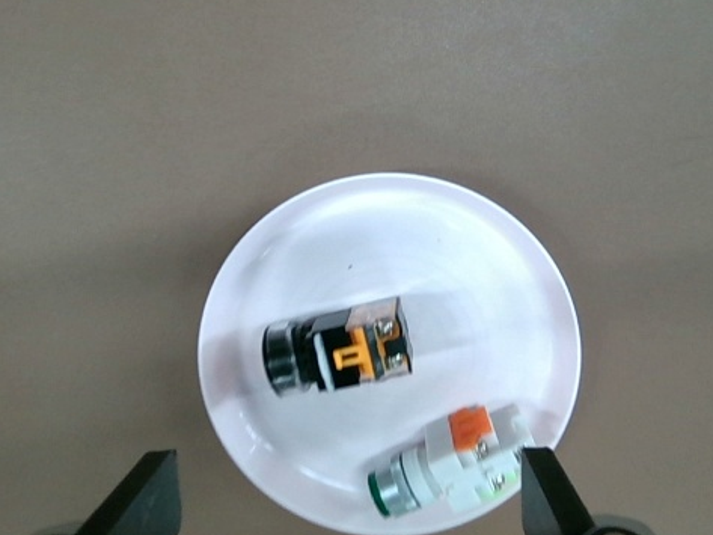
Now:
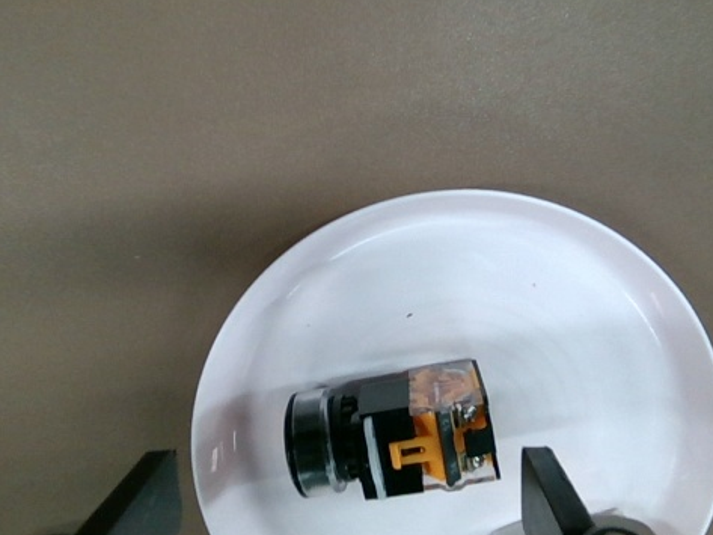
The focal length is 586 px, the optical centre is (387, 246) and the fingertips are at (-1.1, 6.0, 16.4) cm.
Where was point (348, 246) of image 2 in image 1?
[304, 217]
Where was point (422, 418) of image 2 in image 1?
[355, 332]
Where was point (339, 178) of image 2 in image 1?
[295, 170]
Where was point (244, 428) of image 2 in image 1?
[236, 355]
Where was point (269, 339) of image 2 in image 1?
[249, 289]
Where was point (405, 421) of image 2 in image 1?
[342, 335]
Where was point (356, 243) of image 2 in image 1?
[310, 214]
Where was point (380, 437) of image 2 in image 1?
[326, 348]
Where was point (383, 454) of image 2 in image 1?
[330, 359]
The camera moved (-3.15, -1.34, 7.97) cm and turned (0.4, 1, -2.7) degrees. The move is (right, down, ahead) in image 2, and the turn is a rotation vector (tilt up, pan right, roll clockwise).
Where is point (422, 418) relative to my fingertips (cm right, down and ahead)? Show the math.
Match in image 1: (355, 332)
Lens distortion: small
Without the rotation = (355, 332) rotated by (-0.4, -1, 2.7) degrees = (341, 334)
Shift in y = 334 - 418 = -84 px
Pixels from centre = 334 - 246 = 88 px
Depth = (focal length · move down - pixels from centre · move ahead) / shift = (586 · (-1.34) - 88 · 7.97) / (-84) = (-785.24 - 701.36) / (-84) = -1486.6 / (-84) = 17.7 cm
Right of the camera = (x - centre x) · depth / focal length = (422 - 387) · 17.7 / 586 = 1.1 cm
Down from the camera = (y - centre y) · depth / focal length = (418 - 246) · 17.7 / 586 = 5.2 cm
From the fingertips = (right, down, depth) - fingertips = (1.1, 5.2, 17.7) - (-1.1, 6.0, 16.4) = (2.2, -0.8, 1.3) cm
Would the fingertips close on that exact spot? maybe
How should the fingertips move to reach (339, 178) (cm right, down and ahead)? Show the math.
Match in image 1: (295, 170)
Lens distortion: small
Without the rotation = (295, 170) rotated by (-0.4, -1, 2.7) degrees = (288, 169)
Shift in x = 288 - 339 = -51 px
Pixels from centre = 288 - 387 = -99 px
Depth = (focal length · move right - pixels from centre · move ahead) / shift = (586 · (-3.15) - (-99) · 7.97) / (-51) = (-1845.9 - (-789.03)) / (-51) = -1056.87 / (-51) = 20.7 cm
Right of the camera = (x - centre x) · depth / focal length = (339 - 387) · 20.7 / 586 = -1.7 cm
Down from the camera = (y - centre y) · depth / focal length = (178 - 246) · 20.7 / 586 = -2.4 cm
From the fingertips = (right, down, depth) - fingertips = (-1.7, -2.4, 20.7) - (-1.1, 6.0, 16.4) = (-0.6, -8.4, 4.3) cm
Would the fingertips close on that exact spot? no
